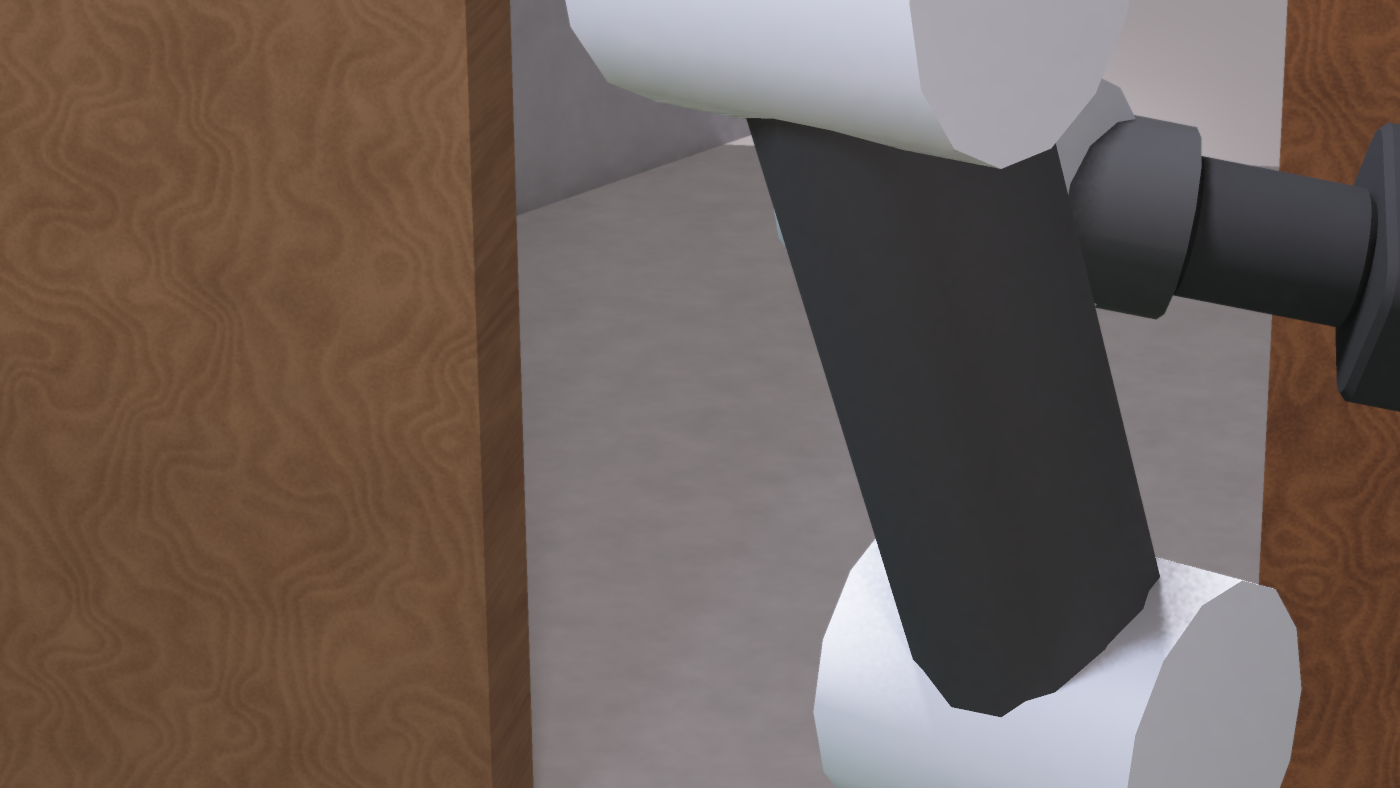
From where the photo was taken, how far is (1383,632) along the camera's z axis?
104.45 inches

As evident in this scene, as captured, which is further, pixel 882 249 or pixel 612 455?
pixel 612 455

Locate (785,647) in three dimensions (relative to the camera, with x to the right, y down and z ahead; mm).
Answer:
(82, 243, 3219)

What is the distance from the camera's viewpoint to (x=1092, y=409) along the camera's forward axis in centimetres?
72.2

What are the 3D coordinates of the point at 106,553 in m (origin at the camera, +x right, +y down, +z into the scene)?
(-0.468, 0.126, 2.645)

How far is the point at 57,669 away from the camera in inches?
105.85

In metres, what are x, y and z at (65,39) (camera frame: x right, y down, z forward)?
(-0.474, -0.265, 2.506)

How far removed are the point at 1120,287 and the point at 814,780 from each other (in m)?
1.953

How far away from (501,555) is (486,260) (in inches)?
9.78

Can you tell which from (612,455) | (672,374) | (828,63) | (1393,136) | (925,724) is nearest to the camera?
(828,63)

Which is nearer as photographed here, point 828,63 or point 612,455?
point 828,63

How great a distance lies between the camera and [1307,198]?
1.034 metres

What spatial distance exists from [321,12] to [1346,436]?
2.795 feet

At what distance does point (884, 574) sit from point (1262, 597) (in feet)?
0.289

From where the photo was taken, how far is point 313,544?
260.8 cm

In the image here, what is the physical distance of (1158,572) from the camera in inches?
30.23

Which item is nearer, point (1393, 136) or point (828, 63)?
point (828, 63)

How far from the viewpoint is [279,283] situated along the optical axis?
2540 mm

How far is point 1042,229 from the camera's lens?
69.1cm

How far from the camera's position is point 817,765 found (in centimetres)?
297.6

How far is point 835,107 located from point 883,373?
78 mm

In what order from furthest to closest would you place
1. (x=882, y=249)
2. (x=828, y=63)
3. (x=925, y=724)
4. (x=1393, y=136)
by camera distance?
(x=1393, y=136) > (x=925, y=724) > (x=882, y=249) > (x=828, y=63)
